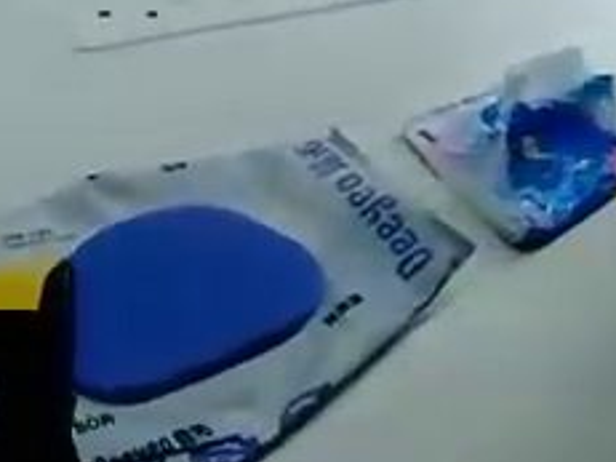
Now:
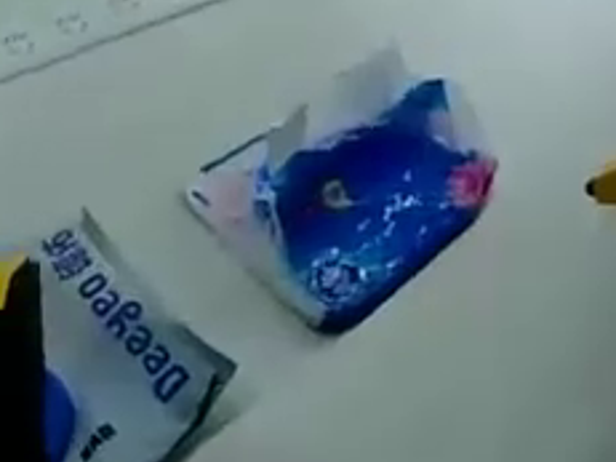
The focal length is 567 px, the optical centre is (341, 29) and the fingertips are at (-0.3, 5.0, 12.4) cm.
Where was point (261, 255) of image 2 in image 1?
[470, 186]
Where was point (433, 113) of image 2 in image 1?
[600, 101]
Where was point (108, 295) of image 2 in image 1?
[363, 189]
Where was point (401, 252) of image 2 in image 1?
[576, 199]
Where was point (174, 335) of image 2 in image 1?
[425, 222]
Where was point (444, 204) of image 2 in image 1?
[606, 170]
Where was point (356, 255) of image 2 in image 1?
[545, 194]
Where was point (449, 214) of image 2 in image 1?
[610, 179]
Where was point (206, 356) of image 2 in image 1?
[451, 240]
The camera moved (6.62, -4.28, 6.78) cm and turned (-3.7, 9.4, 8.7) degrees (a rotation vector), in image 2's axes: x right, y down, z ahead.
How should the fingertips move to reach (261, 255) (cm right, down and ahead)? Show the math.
Same point in image 1: (470, 186)
Lens distortion: too large to triangulate
Estimated depth: about 22.6 cm
Right of the camera: about -3.4 cm
Down from the camera: about 9.6 cm
Offset = (right, down, depth) - fingertips = (-3.4, 9.6, 22.6) - (-0.3, 5.0, 12.4) = (-3.1, 4.6, 10.2) cm
Between the fingers? no
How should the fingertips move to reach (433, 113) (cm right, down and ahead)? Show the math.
Same point in image 1: (600, 101)
Lens distortion: large, but it mostly cancels out here
Corrected for the turn = (600, 101) rotated by (3.7, -9.4, -8.7) degrees = (499, 30)
Disparity in y = 30 - 113 = -83 px
Pixels from centre = 30 - 29 = 1 px
Depth = (focal length * move down - pixels from centre * move ahead) / disparity = (567 * (-4.28) - 1 * 6.78) / (-83) = (-2426.76 - 6.78) / (-83) = -2433.54 / (-83) = 29.3 cm
Right of the camera = (x - centre x) * depth / focal length = (433 - 341) * 29.3 / 567 = 4.8 cm
Down from the camera = (y - centre y) * depth / focal length = (113 - 29) * 29.3 / 567 = 4.3 cm
Offset = (right, down, depth) - fingertips = (4.8, 4.3, 29.3) - (-0.3, 5.0, 12.4) = (5.1, -0.7, 16.9) cm
Between the fingers? no
